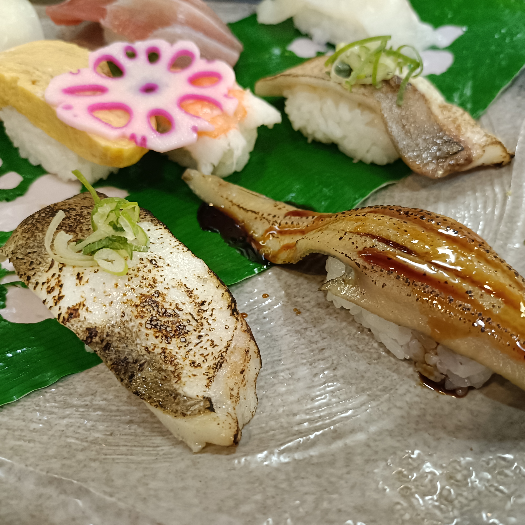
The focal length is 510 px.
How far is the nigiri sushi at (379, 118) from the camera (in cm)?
16.3
